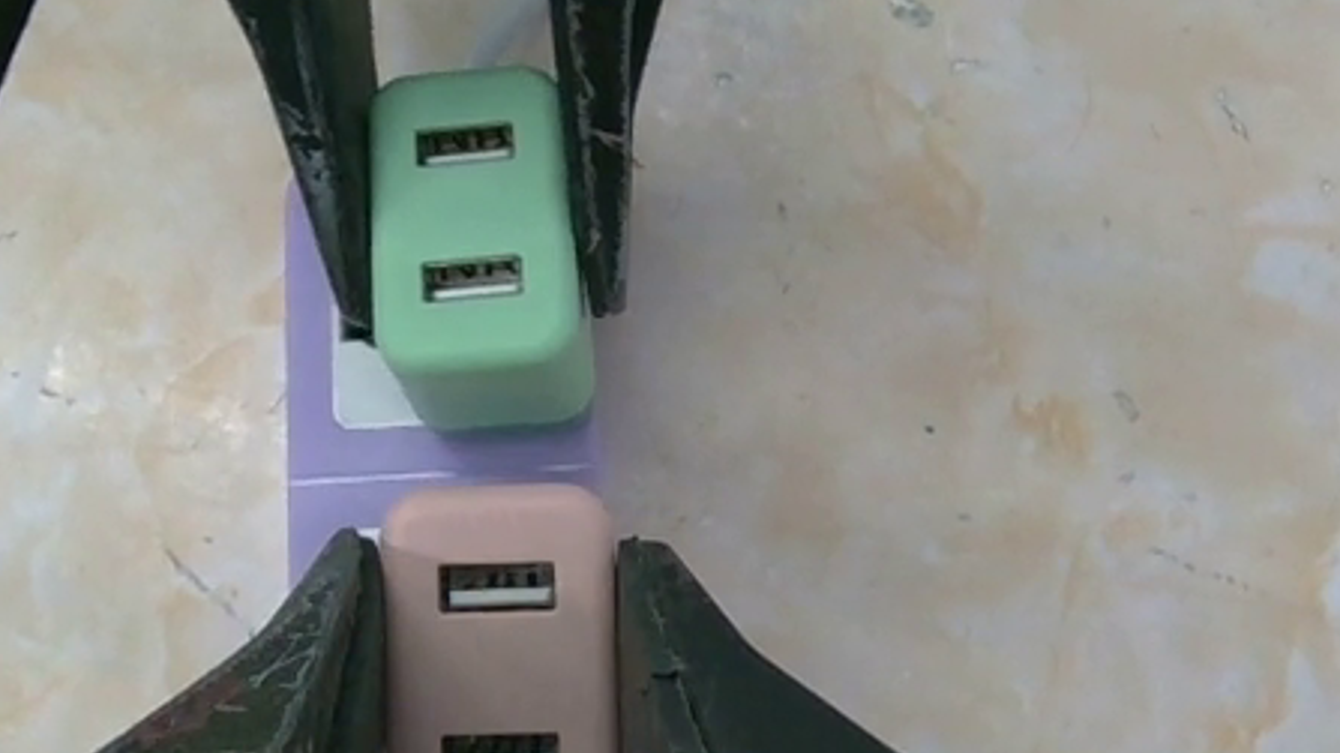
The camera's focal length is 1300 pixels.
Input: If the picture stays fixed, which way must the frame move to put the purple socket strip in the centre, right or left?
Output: left
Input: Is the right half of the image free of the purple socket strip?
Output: yes
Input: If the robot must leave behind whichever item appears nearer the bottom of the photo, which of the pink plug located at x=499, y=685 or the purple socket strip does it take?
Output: the purple socket strip
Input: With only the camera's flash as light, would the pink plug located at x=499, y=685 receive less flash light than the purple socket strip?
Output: no
